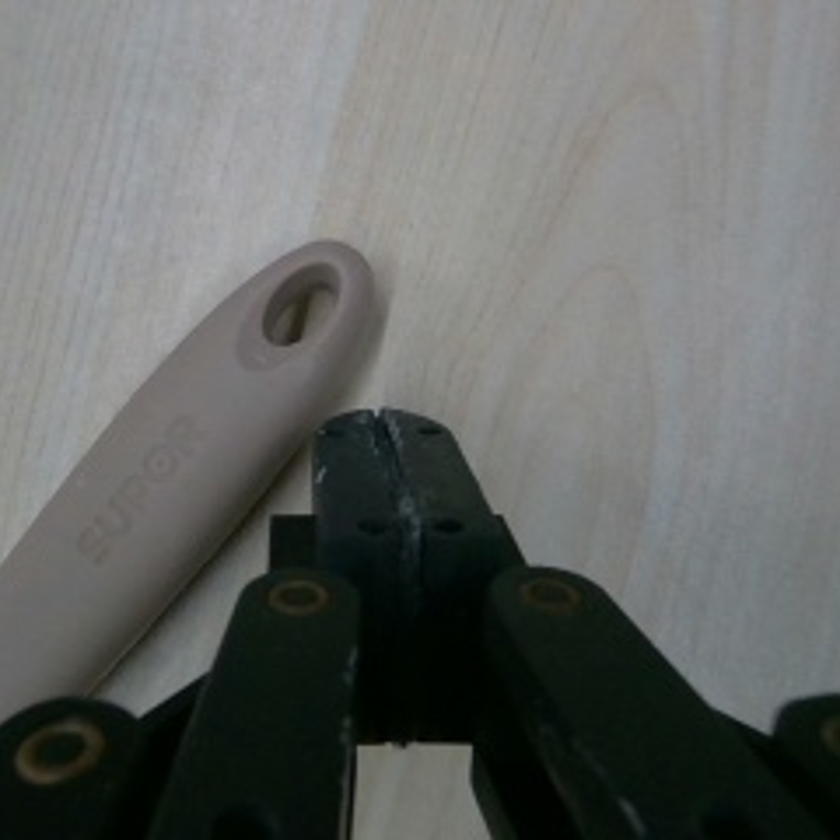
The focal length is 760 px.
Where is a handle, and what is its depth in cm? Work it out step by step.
Pixel: (169, 509)
Edges: (44, 514), (163, 612)
Apparent span = √((163 - 44)² + (612 - 514)²) = 154 px
True span ≈ 2.5 cm
Distance from the camera = focal length · true span / apparent span = 760 · 2.5 / 154 = 12.3 cm
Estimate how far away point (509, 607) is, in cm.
6.9
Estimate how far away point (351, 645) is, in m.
0.063
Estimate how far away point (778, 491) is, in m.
0.121
